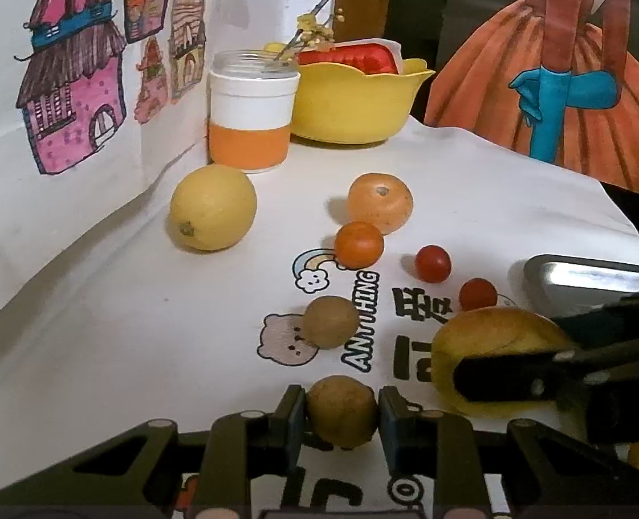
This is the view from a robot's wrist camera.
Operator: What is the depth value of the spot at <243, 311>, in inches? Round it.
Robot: 9
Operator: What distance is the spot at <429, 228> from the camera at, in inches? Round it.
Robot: 13
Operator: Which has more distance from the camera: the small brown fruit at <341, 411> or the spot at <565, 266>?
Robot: spot at <565, 266>
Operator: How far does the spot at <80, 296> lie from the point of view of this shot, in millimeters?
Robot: 221
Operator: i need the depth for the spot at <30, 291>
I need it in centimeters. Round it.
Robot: 19
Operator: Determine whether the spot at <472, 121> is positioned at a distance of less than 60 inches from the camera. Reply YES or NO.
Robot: YES
